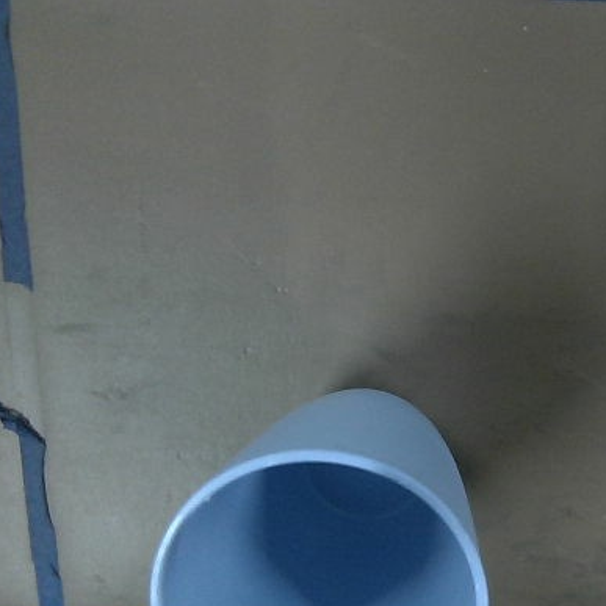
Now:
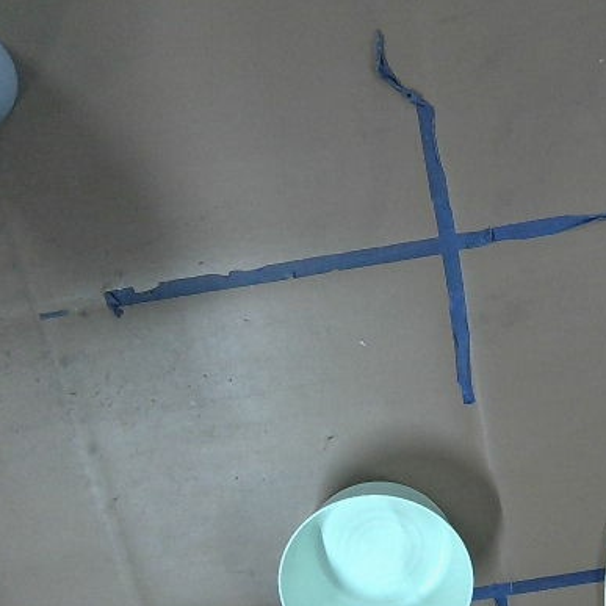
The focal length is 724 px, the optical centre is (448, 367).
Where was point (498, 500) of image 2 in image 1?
out of view
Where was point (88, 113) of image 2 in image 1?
out of view
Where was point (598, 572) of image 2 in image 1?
out of view
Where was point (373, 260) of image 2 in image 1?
out of view
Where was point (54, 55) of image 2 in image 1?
out of view
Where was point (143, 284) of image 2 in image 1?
out of view
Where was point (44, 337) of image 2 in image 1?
out of view
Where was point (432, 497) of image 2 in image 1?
out of view
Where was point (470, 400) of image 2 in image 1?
out of view
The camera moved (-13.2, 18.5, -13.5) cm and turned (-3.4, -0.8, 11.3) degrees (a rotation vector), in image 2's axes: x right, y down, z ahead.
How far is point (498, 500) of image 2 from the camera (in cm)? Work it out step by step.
Match in image 1: out of view, so can't triangulate
Estimated depth ≈ 47.8 cm
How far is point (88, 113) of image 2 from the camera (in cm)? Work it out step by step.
Match in image 1: out of view, so can't triangulate
Estimated depth ≈ 40.3 cm
